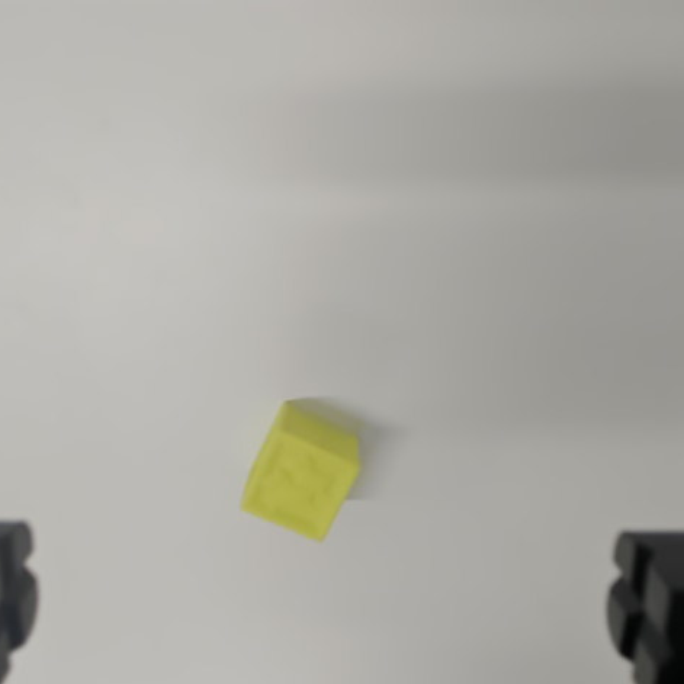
> The cube — how wide is it in reality, in cm? Answer in JSON.
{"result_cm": 5.6}
> Using depth, how far is the table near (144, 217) from the cube near (302, 472), in cm? Answer in JSON.
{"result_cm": 17.9}
